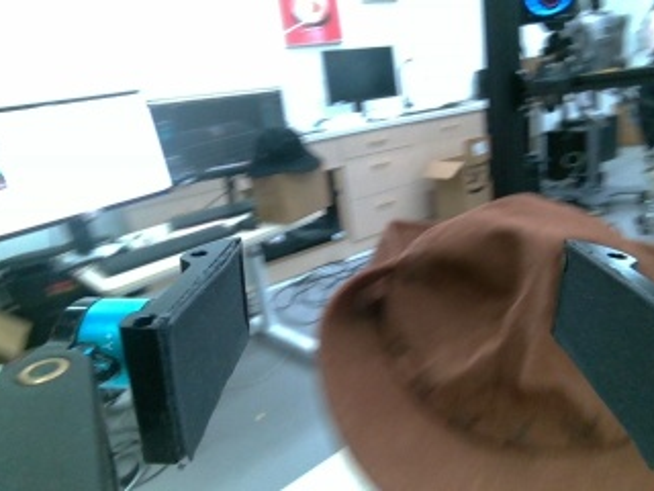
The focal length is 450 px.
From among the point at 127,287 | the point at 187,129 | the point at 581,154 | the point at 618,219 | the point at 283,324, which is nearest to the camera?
the point at 127,287

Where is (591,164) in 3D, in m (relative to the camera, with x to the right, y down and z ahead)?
(2.238, -0.684, 3.590)

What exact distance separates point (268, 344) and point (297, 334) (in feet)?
0.68

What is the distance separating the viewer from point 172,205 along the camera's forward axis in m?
2.49

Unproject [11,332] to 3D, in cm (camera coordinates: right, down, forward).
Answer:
(-151.1, 41.7, 222.4)

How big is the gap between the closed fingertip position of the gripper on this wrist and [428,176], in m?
3.26

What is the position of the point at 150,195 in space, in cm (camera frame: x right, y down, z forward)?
(-64.5, -18.4, 167.2)

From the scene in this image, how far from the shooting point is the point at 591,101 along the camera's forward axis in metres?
3.77

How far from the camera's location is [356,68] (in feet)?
11.18

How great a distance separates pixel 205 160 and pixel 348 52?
6.533 feet

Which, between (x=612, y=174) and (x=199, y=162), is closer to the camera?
(x=199, y=162)

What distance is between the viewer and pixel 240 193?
6.910ft

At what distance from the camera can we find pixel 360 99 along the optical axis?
3.46 m

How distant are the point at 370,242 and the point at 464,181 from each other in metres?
0.80

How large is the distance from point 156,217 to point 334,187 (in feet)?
3.80

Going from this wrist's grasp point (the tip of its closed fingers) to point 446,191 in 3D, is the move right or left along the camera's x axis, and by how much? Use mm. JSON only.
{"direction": "right", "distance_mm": 845}

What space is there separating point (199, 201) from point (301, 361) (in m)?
1.08

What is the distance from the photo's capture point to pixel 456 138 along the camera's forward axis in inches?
137.00

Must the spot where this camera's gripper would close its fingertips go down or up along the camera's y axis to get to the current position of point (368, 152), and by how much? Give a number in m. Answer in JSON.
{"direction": "up", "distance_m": 0.658}

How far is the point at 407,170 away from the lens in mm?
3284

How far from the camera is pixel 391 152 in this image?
3189 mm

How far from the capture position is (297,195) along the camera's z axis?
163.0cm

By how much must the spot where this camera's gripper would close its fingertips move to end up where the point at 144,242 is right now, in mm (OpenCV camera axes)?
(-666, -18, 1511)

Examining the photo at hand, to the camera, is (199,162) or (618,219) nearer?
(199,162)

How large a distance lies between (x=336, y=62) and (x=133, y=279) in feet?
8.46

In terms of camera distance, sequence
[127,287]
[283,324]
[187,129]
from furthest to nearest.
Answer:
[283,324], [187,129], [127,287]

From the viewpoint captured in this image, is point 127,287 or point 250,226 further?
point 250,226
